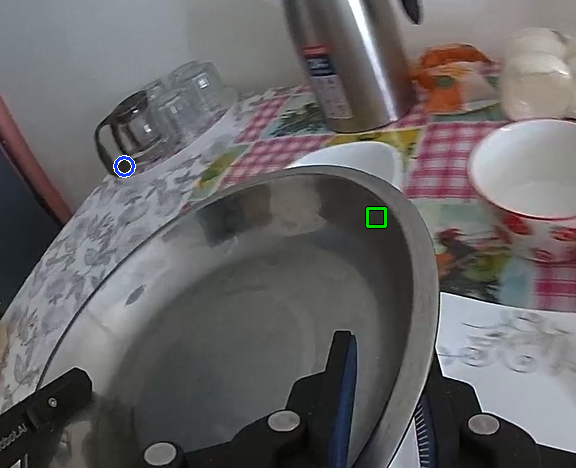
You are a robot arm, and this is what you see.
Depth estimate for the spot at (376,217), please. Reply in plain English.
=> The spot at (376,217) is at a depth of 16 cm.
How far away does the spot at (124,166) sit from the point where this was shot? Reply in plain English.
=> The distance between the lens and the spot at (124,166) is 68 cm.
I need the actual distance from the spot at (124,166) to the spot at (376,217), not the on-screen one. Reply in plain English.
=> The distance separating the spot at (124,166) and the spot at (376,217) is roughly 63 cm.
